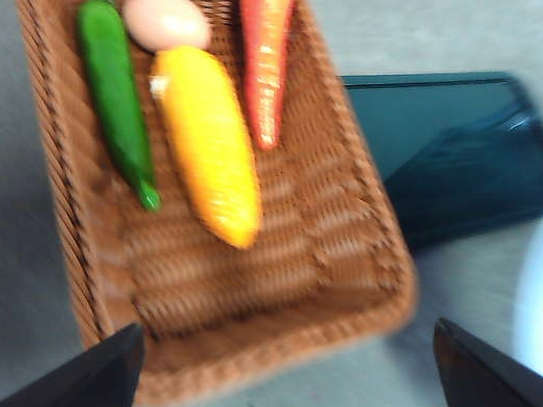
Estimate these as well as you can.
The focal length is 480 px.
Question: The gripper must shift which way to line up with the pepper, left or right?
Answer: left

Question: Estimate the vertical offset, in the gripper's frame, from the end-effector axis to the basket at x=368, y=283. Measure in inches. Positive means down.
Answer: +3.2

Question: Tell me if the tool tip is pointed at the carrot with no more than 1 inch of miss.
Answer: no

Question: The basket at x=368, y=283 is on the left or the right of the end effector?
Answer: right

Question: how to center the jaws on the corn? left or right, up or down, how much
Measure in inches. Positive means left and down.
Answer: [+2.0, -0.4]

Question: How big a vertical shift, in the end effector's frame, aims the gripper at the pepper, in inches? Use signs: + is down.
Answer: -1.6

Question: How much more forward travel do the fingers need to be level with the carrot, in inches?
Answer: 10.3

